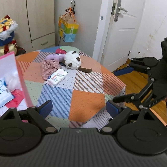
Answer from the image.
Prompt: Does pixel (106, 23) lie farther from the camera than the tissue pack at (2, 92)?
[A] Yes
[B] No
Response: A

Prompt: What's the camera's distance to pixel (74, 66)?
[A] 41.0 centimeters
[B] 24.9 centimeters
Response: A

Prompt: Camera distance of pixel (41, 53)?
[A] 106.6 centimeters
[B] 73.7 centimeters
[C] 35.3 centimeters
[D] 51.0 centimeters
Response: D

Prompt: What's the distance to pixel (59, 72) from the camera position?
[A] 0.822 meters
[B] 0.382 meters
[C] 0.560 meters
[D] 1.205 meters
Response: B

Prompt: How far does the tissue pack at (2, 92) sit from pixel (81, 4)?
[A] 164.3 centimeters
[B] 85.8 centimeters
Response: B

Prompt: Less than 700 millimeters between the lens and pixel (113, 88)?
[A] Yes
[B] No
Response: A

